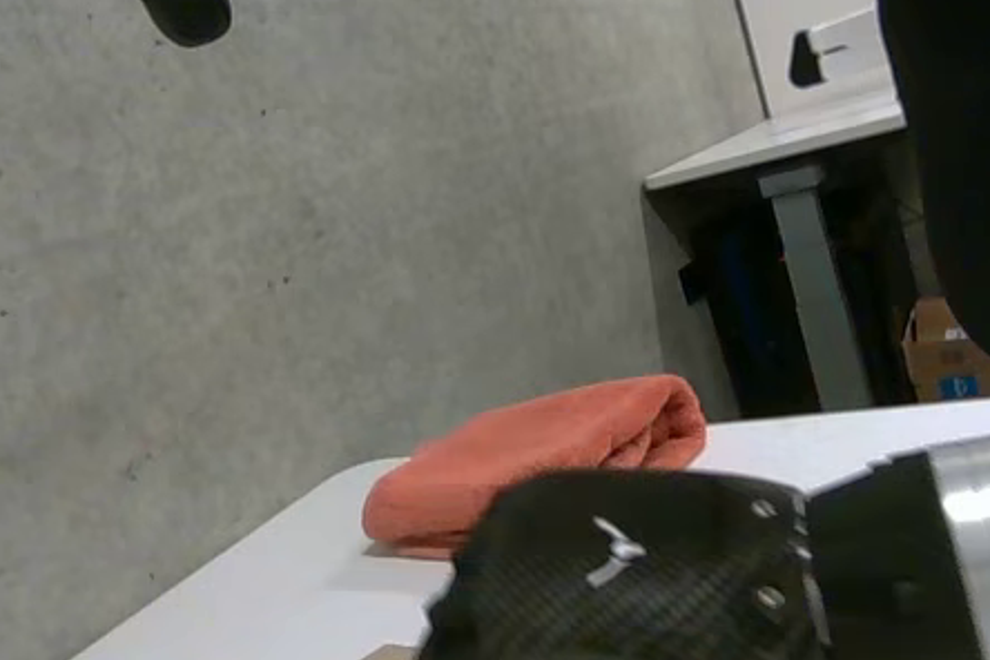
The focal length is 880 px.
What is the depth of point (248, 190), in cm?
89.1
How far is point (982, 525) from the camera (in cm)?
21.8
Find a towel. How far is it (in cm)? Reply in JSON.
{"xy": [429, 502], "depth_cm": 62.5}
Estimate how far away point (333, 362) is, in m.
0.95
